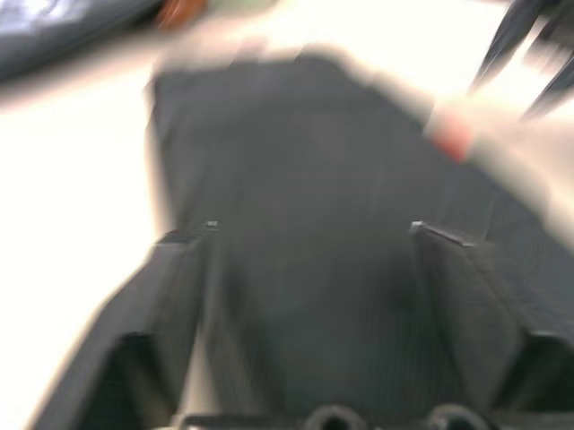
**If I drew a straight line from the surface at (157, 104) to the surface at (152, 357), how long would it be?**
Best guess: 19.0 cm.

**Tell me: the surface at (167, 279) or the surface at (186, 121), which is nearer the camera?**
The surface at (167, 279) is nearer the lens.

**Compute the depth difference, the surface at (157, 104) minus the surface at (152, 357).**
by 15.5 cm

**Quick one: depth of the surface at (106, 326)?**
The surface at (106, 326) sits about 6.1 cm away.

